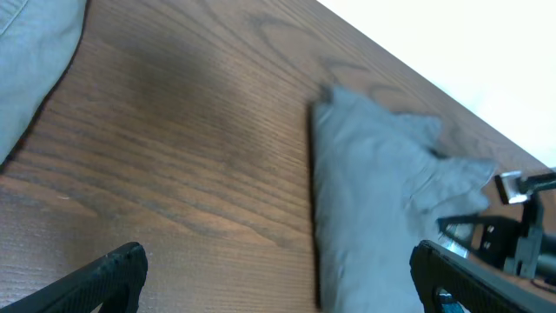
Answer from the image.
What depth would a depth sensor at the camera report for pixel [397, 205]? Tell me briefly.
39.4 centimetres or so.
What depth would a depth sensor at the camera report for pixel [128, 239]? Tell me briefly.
22.1 centimetres or so.
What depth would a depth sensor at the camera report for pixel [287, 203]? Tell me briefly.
31.1 centimetres or so.
